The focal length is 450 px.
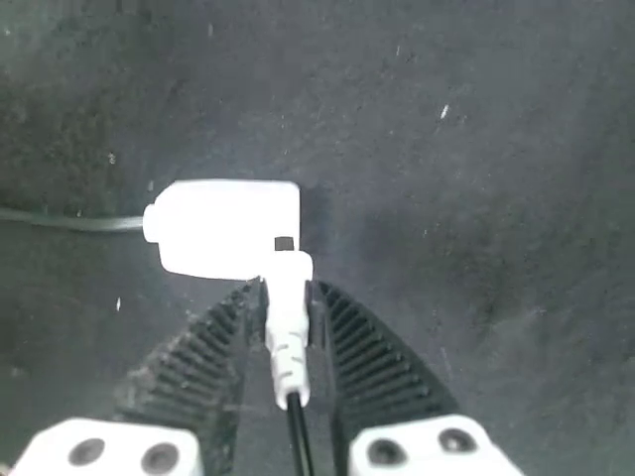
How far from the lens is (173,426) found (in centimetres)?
7.9

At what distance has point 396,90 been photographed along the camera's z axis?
14.9 centimetres

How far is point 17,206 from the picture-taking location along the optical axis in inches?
6.77

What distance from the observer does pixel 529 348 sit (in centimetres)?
19.6

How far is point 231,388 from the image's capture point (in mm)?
92

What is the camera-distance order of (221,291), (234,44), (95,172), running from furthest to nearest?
(221,291) → (95,172) → (234,44)

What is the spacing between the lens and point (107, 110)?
0.507 feet

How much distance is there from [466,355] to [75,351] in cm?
17.2

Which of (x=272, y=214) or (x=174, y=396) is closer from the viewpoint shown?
(x=174, y=396)

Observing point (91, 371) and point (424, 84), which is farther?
point (91, 371)

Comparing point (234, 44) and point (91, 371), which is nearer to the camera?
point (234, 44)

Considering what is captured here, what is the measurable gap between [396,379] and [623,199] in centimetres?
12.8

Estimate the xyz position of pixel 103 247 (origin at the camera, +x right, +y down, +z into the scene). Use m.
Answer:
(-0.082, 0.006, 0.178)

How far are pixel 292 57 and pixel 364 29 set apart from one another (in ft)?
0.079

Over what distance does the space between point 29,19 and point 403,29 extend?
11.8 centimetres

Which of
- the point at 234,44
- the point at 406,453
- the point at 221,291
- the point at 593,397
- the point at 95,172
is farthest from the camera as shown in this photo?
the point at 593,397

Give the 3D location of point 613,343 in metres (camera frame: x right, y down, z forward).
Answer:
(0.130, 0.048, 0.194)

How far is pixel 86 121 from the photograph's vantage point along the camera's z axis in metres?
0.156

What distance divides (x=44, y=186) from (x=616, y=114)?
20.4 centimetres

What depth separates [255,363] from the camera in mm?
200

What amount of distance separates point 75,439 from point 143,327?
0.124 metres

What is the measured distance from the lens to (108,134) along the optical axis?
0.519 ft

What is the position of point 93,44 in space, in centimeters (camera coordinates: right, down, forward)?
(-7.0, -6.0, 14.5)
